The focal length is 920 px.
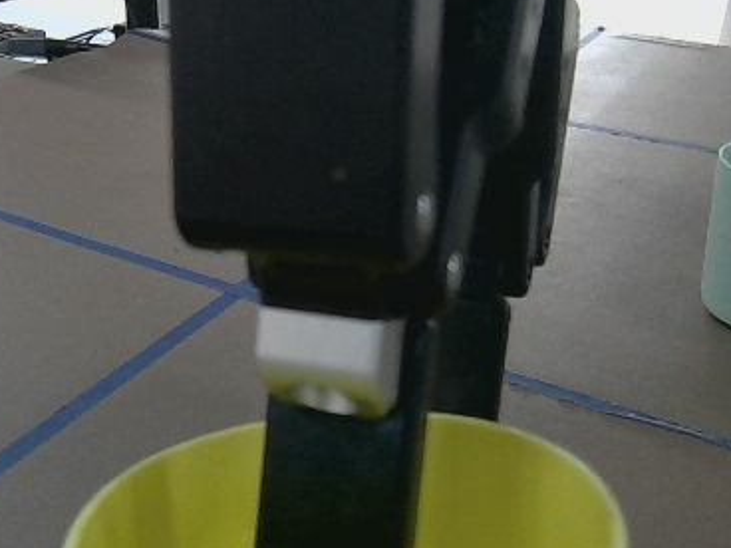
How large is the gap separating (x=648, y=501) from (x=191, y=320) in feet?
0.741

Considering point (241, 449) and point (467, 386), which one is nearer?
point (241, 449)

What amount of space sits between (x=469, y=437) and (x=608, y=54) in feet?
3.031

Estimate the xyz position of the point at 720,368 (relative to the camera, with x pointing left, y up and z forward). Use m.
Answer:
(-0.168, -0.045, 0.453)

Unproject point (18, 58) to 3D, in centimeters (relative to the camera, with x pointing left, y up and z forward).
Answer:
(40.7, 25.4, 105.8)

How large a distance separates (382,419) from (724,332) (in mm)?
399

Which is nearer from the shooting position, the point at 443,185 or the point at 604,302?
the point at 443,185

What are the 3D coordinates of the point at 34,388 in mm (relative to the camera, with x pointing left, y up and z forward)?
(145, -50, 394)

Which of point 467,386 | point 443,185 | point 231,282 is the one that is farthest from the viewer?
point 231,282

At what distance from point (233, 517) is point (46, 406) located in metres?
0.262

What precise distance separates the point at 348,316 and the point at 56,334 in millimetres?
350

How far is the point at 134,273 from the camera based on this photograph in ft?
1.630

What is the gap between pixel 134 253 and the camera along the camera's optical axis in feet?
1.702

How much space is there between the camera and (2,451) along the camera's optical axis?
35.5 cm

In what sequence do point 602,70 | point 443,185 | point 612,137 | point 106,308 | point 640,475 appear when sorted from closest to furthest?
point 443,185
point 640,475
point 106,308
point 612,137
point 602,70

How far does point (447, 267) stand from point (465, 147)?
16mm

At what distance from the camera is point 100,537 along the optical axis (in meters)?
0.129

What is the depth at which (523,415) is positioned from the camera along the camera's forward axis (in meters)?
0.405

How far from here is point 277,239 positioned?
108mm

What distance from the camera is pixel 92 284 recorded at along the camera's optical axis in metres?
0.482

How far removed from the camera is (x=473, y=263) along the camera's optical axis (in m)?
0.198

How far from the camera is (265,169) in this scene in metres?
0.103

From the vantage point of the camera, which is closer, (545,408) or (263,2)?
(263,2)
